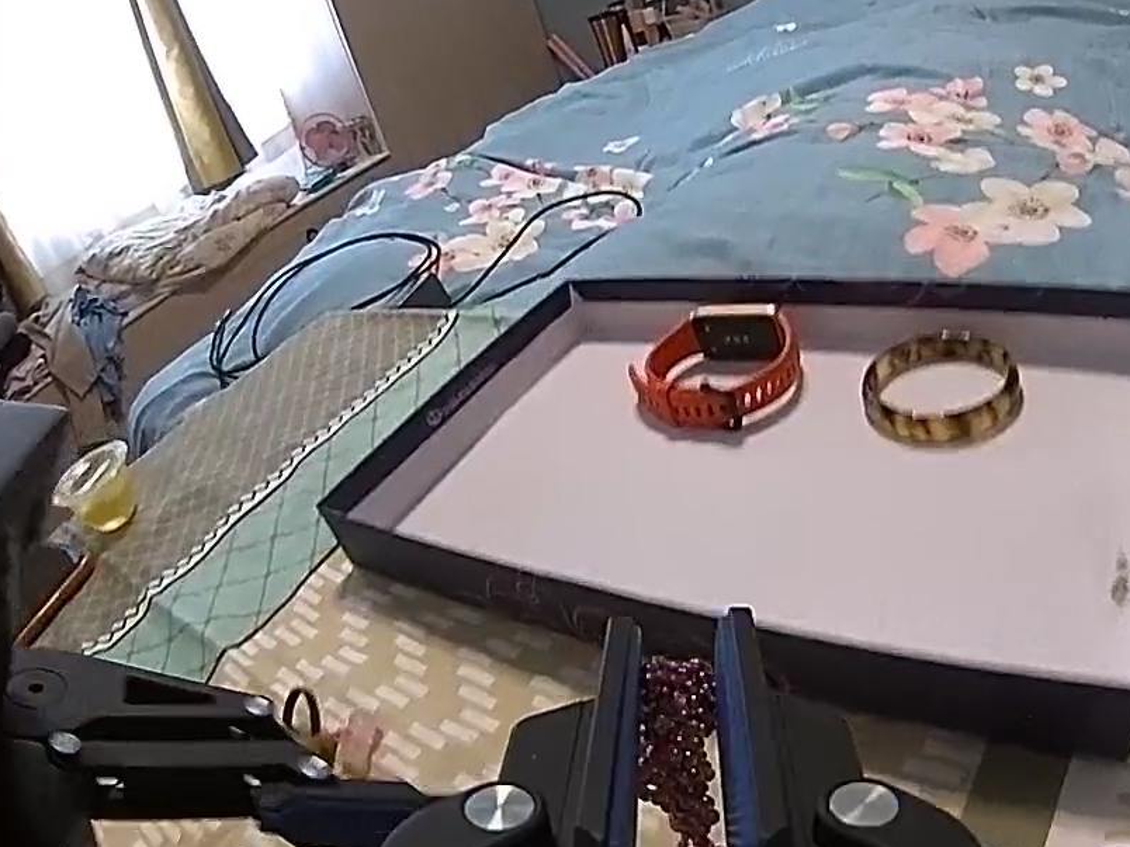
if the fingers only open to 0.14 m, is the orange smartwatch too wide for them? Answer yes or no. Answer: no
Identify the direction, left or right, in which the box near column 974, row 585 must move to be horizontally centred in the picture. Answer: left
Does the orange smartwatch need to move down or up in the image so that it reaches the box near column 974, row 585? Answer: down
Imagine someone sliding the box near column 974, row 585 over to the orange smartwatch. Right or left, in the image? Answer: left
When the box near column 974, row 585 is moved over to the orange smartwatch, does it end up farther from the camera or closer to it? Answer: farther
